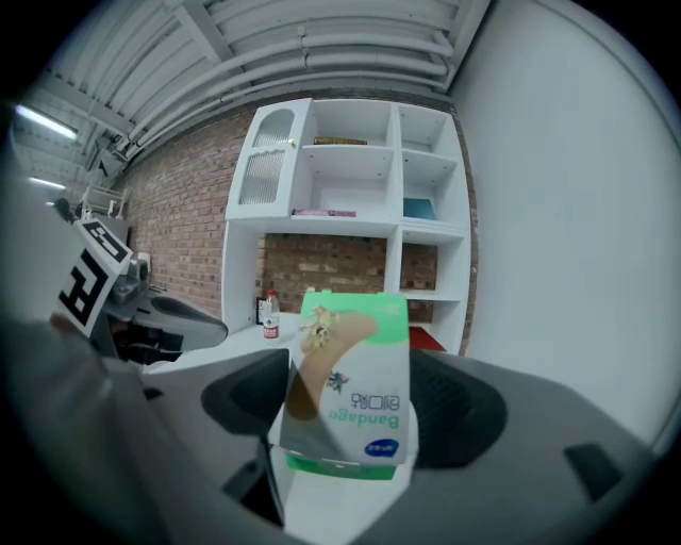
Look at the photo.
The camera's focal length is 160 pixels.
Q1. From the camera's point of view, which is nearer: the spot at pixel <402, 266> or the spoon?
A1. I don't see any spoon in this image.

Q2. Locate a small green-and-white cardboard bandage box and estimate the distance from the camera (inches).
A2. <346, 383>, 3 inches

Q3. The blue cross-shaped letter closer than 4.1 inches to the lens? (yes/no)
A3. There isn't a blue cross-shaped letter in this view.

